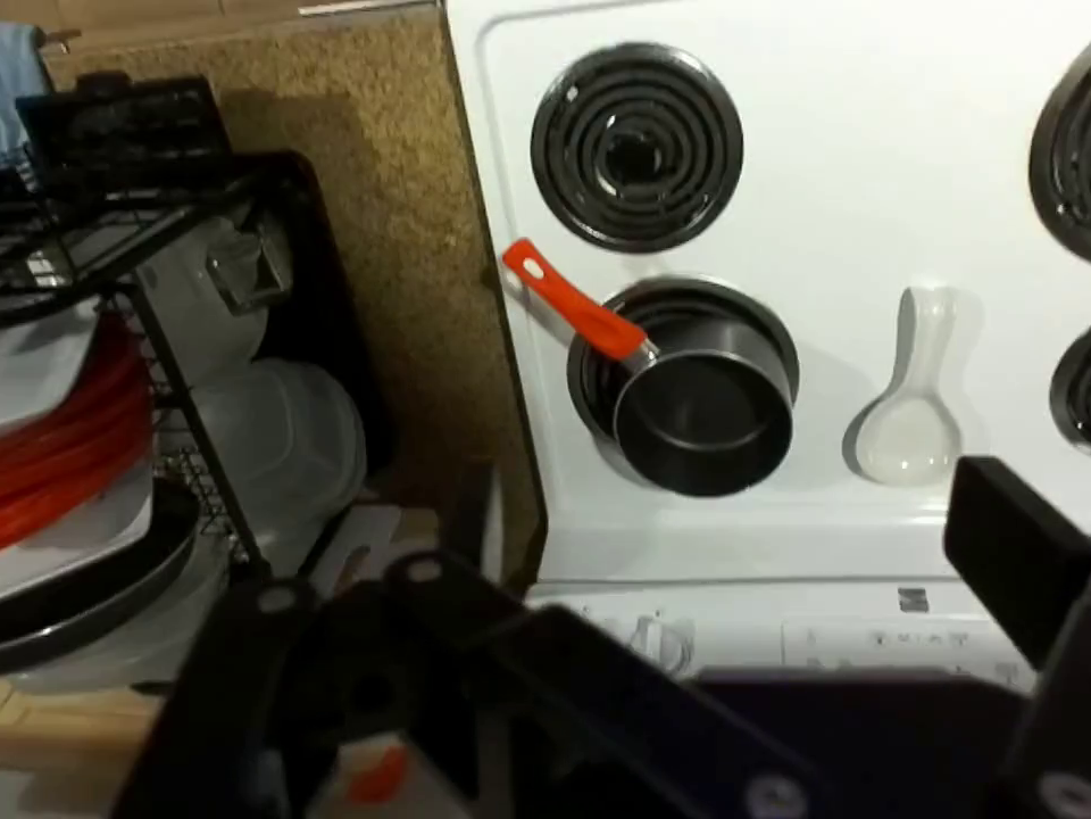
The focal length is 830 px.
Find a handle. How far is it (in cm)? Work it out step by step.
Position in the image: (608, 331)
Opposite edges: (506, 250), (634, 352)
Span in pixels = √((634 − 506)² + (352 − 250)²) = 164 px
Real span ≈ 16.9 cm
Distance from the camera = focal length × real span / span in pixels = 830 × 16.9 / 164 = 85.5 cm
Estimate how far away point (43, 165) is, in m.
0.837
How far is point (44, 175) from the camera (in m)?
0.832
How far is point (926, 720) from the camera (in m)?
0.090
